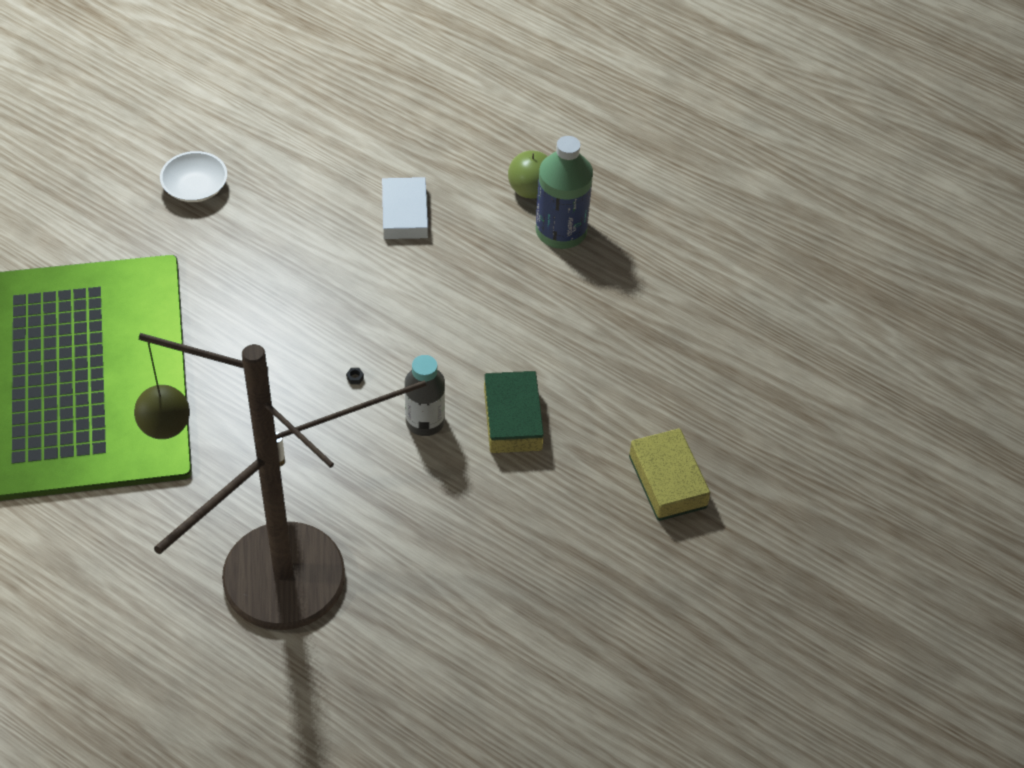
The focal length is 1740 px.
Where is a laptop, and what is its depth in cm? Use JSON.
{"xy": [87, 376], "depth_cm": 215.8}
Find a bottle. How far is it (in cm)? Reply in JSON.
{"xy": [426, 399], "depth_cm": 207.7}
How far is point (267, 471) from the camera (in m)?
1.815
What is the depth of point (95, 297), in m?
2.236
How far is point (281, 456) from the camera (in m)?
2.001
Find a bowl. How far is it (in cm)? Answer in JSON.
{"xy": [193, 176], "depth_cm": 238.0}
